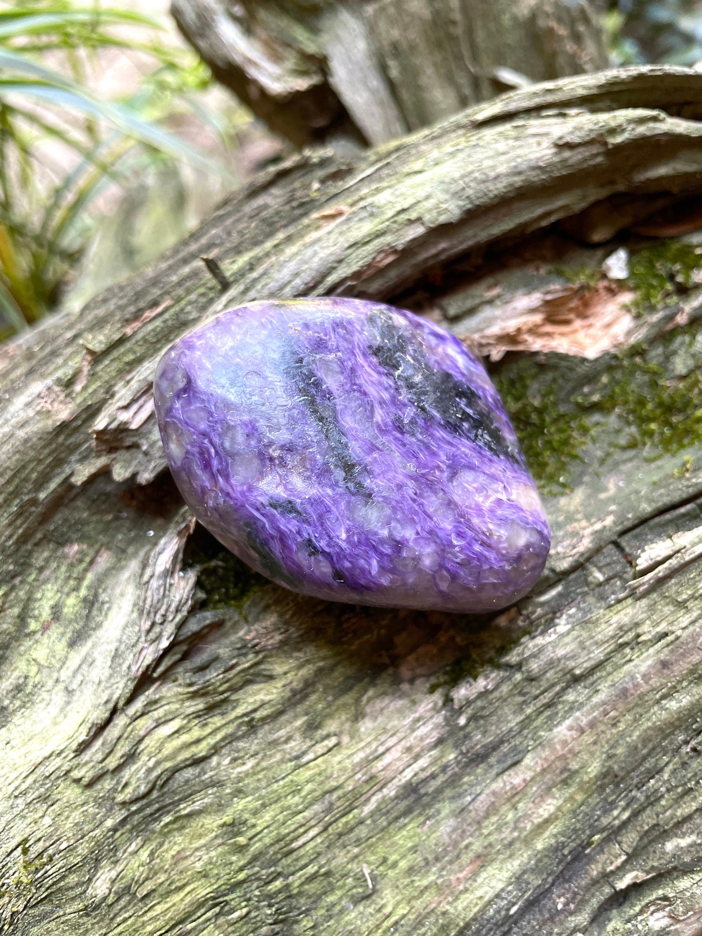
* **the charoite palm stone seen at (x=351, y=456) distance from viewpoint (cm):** 10
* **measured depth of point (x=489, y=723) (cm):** 10
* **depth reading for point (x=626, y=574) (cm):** 11
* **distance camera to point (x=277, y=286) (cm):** 11
